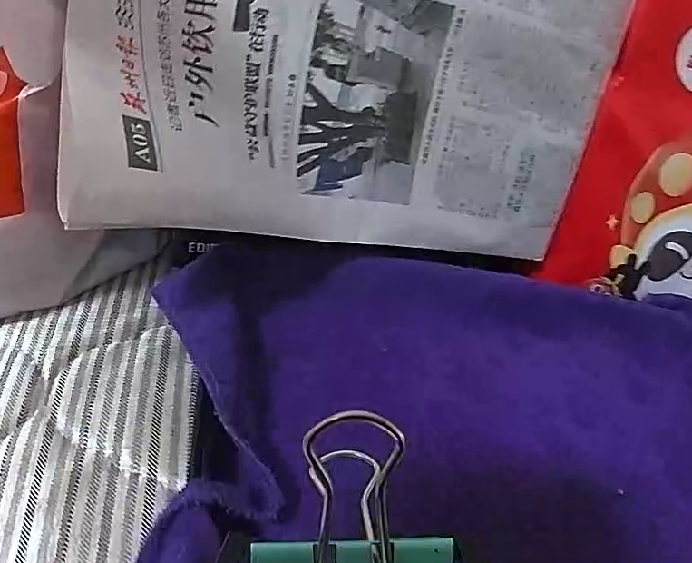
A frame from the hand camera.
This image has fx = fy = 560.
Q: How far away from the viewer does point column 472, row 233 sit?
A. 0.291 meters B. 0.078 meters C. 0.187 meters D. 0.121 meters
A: A
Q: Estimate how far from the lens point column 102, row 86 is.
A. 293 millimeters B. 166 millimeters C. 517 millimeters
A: B
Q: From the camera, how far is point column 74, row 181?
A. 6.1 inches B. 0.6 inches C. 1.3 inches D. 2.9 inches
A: A
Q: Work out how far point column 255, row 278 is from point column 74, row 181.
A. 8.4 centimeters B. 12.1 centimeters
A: B
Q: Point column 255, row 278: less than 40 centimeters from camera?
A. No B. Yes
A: B
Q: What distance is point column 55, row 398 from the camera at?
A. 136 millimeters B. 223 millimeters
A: B
